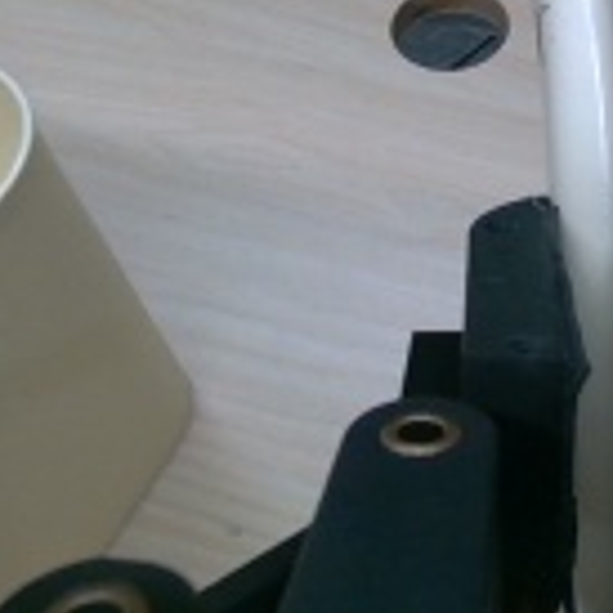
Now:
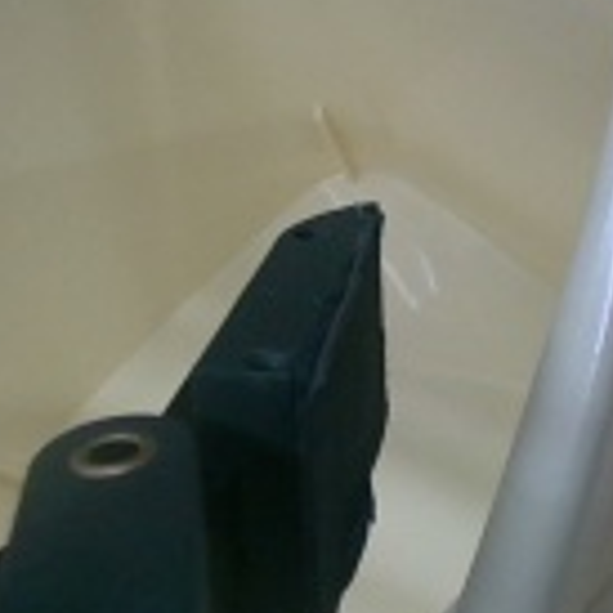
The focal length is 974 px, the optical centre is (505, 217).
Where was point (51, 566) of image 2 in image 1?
on the gripper
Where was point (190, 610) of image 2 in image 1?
on the gripper
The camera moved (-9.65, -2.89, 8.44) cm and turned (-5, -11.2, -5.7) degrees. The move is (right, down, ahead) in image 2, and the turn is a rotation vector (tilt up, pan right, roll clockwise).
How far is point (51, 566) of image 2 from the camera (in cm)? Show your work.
Same point in image 1: it moves with the camera, so can't triangulate
Depth by eye ≈ 5.8 cm
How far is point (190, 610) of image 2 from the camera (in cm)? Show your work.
Same point in image 1: it moves with the camera, so can't triangulate
Depth by eye ≈ 5.5 cm
